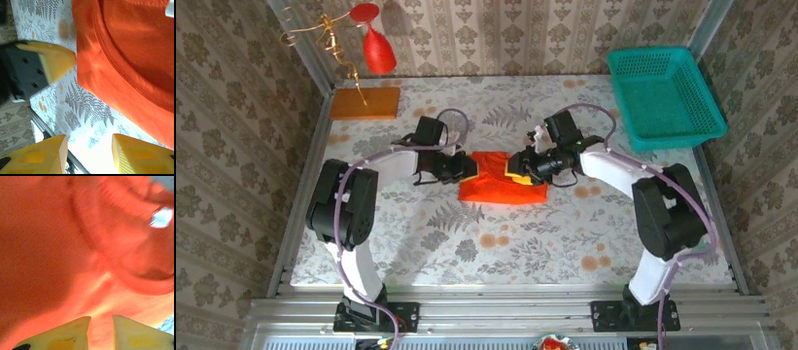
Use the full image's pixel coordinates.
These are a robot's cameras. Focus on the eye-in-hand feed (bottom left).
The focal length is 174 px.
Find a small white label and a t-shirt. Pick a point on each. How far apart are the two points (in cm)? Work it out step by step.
Small white label: at (161, 217), depth ≈ 15.8 cm
T-shirt: at (34, 243), depth ≈ 9.7 cm
Difference in the image plane ≈ 9.8 cm
Depth difference = 15.8 - 9.7 = 6.1 cm
Straight-line distance = sqrt(difference in the image plane^2 + depth difference^2) = sqrt(9.8^2 + 6.1^2) = 11.5 cm
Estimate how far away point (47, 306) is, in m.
0.104
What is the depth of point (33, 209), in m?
0.095
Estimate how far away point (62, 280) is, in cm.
10.6
